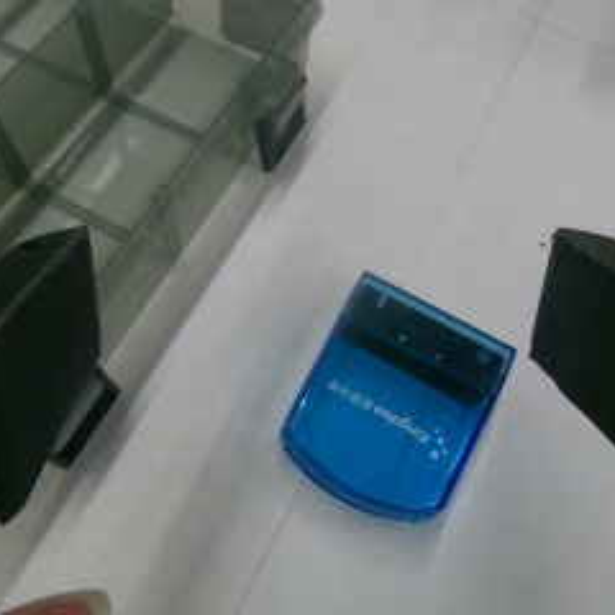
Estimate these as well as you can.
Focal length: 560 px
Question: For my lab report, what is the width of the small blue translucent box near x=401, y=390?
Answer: Approximately 5 centimetres.

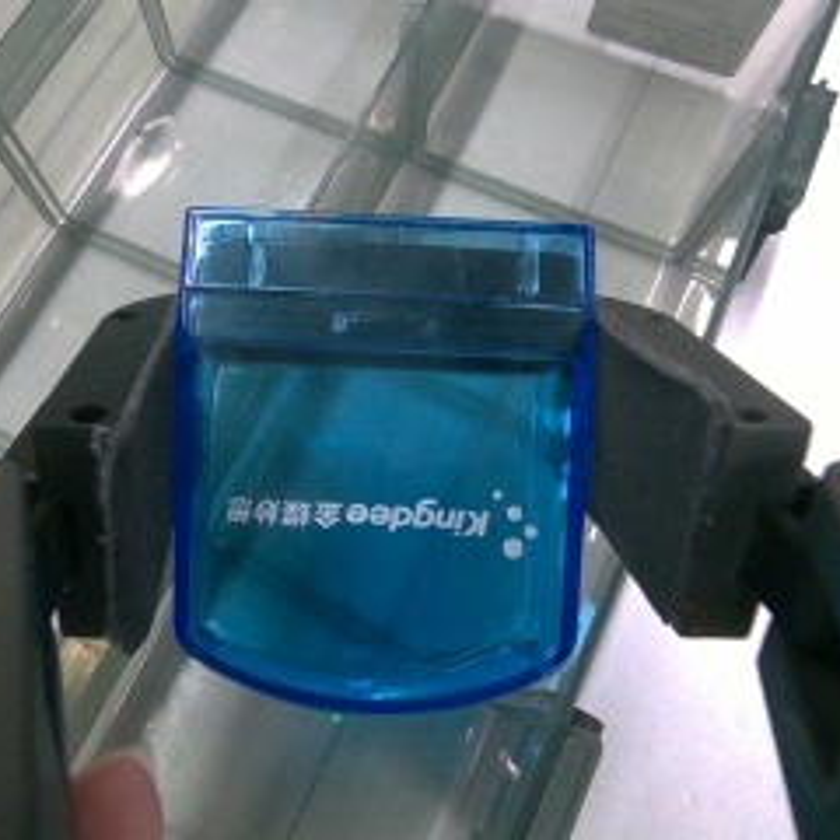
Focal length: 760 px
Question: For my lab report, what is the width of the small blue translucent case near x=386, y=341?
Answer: Approximately 5 centimetres.

